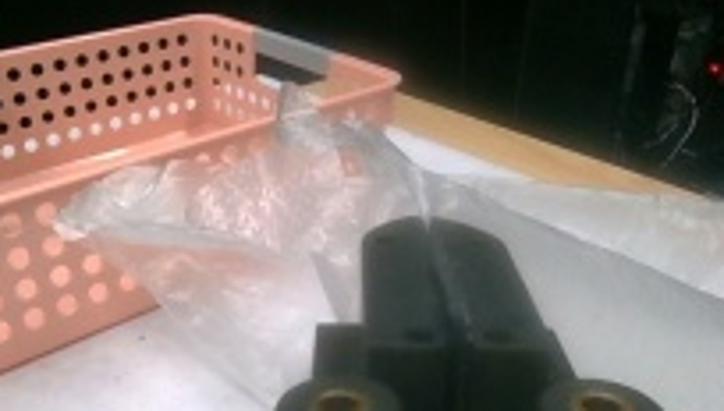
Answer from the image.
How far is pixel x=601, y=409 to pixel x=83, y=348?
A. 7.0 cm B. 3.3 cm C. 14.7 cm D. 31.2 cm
D. 31.2 cm
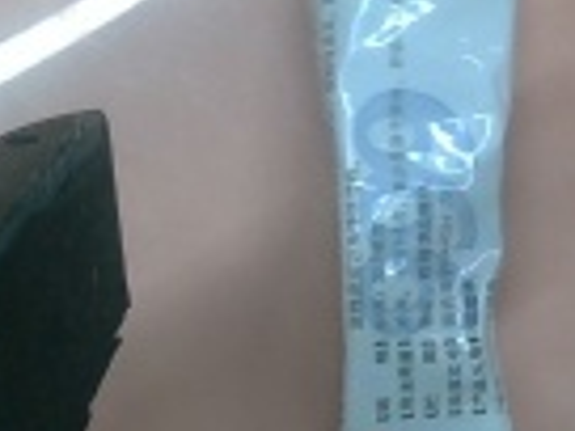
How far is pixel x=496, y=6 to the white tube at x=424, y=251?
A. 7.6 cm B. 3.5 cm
B. 3.5 cm
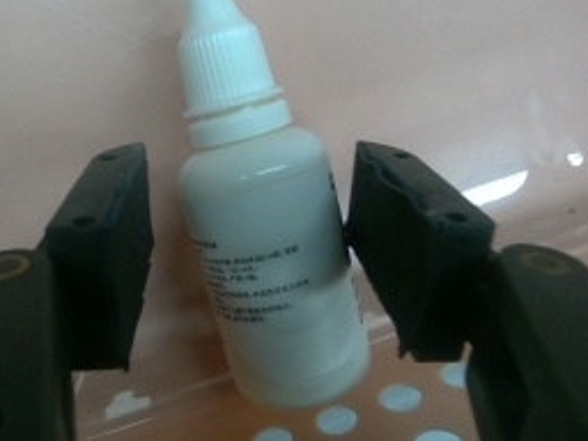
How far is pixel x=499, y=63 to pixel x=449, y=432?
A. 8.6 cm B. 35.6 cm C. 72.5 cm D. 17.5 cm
A. 8.6 cm
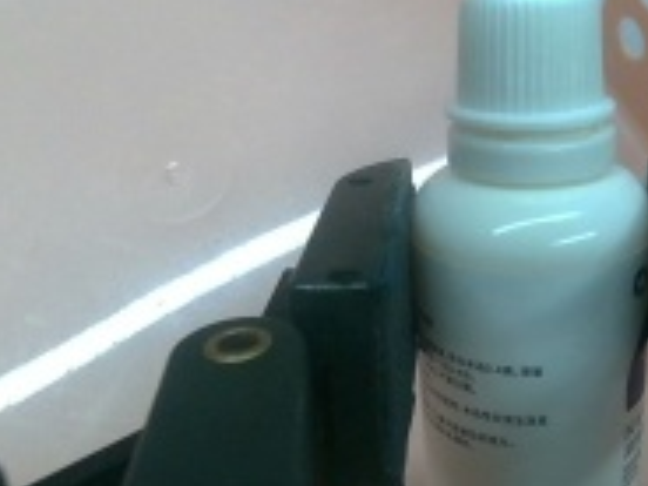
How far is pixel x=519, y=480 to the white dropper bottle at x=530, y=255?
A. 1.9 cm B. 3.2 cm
B. 3.2 cm
